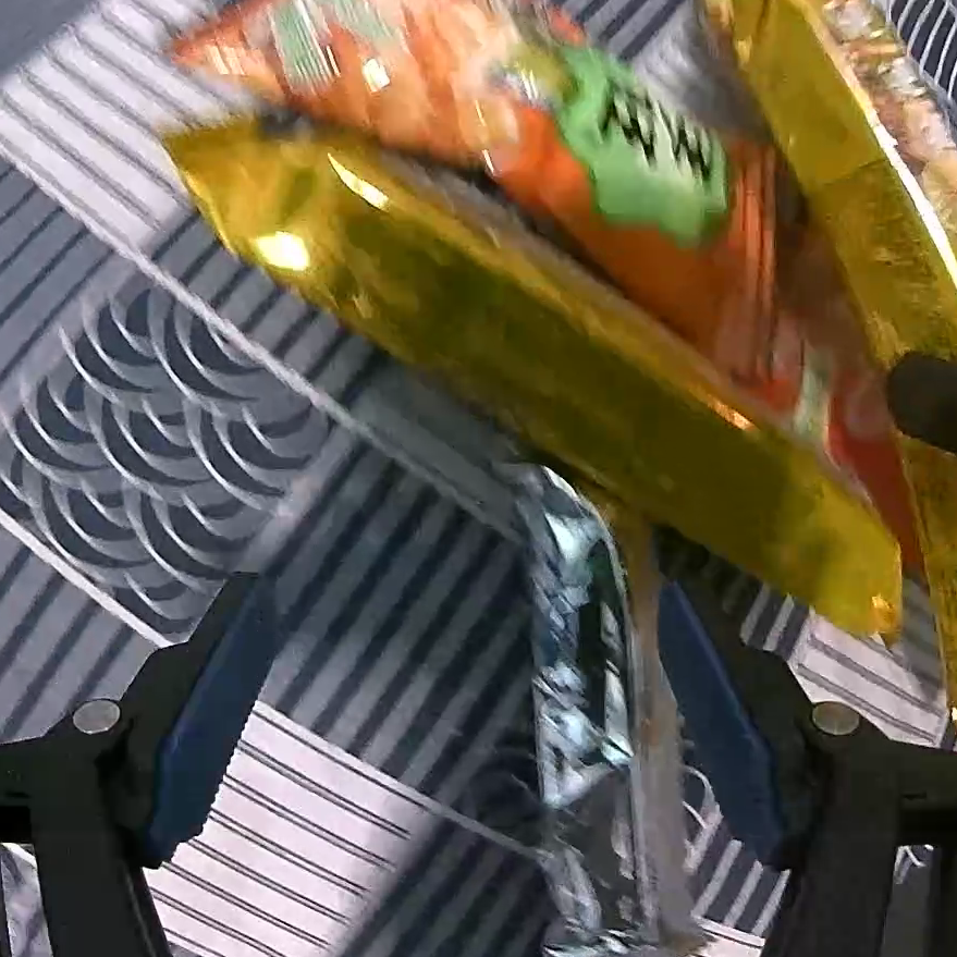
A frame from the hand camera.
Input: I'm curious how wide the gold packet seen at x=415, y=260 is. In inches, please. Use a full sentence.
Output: The true width of the gold packet seen at x=415, y=260 is 1.5 inches.
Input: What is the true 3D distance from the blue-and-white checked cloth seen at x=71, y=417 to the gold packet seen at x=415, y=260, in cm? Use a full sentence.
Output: distance from the blue-and-white checked cloth seen at x=71, y=417 to the gold packet seen at x=415, y=260 is roughly 9.2 centimeters
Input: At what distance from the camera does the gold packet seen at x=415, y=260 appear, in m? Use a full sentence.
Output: Looking through the camera, the gold packet seen at x=415, y=260 is about 0.137 meters away.
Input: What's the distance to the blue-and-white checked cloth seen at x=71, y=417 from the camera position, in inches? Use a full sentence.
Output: In this image, the depth of the blue-and-white checked cloth seen at x=71, y=417 is roughly 5.6 inches.
